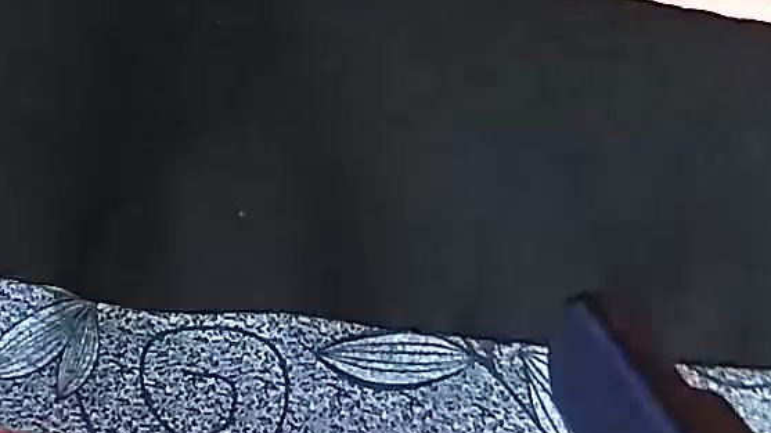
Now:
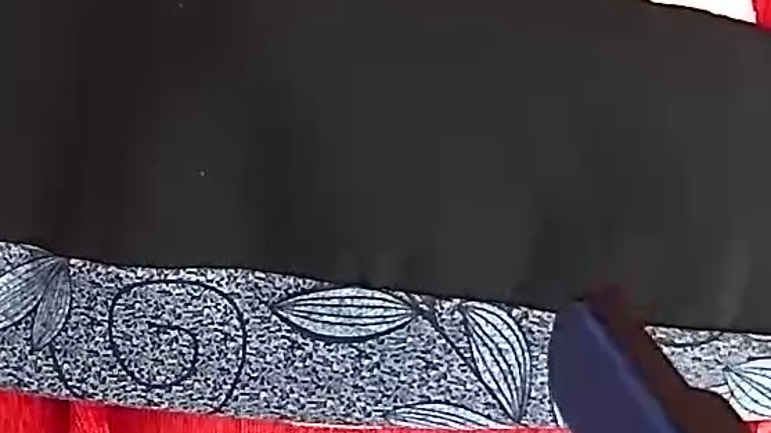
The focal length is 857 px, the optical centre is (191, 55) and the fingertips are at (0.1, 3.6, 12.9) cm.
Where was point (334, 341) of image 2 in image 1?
[384, 389]
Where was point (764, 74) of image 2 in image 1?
out of view
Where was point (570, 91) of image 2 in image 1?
[640, 118]
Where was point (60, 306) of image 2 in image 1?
[87, 352]
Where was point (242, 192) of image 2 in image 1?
[286, 231]
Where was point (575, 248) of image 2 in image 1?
[637, 285]
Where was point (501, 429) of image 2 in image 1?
out of view
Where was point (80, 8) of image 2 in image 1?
[104, 27]
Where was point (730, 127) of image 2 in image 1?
out of view
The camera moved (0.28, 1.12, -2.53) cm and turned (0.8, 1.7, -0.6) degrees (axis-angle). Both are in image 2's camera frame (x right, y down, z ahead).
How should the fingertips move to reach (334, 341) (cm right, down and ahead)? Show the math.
Same point in image 1: (384, 389)
Lens distortion: too large to triangulate
Depth by eye: about 26.7 cm
Right of the camera: about 4.7 cm
Down from the camera: about 9.4 cm
Offset = (right, down, depth) - fingertips = (4.7, 9.4, 26.7) - (0.1, 3.6, 12.9) = (4.6, 5.8, 13.8) cm
Between the fingers? no
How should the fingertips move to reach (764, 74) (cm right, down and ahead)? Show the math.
Same point in image 1: out of view, so can't triangulate
Depth by eye: about 24.8 cm
Right of the camera: about 19.9 cm
Down from the camera: about 0.6 cm
Offset = (right, down, depth) - fingertips = (19.9, 0.6, 24.8) - (0.1, 3.6, 12.9) = (19.8, -3.0, 11.9) cm
Between the fingers? no
